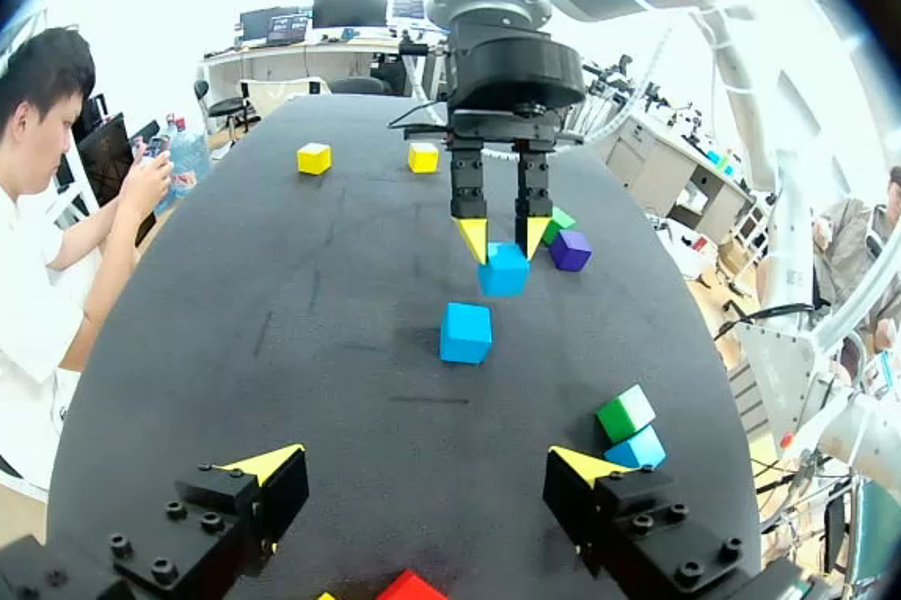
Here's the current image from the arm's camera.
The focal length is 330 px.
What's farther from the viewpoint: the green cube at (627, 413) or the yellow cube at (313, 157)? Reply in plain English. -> I think the yellow cube.
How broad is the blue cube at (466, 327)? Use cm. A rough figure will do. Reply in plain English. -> 4 cm wide.
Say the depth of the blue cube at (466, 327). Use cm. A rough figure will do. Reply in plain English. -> Estimated at 22 cm.
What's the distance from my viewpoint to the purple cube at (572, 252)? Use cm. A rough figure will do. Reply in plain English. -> I'd say 30 cm.
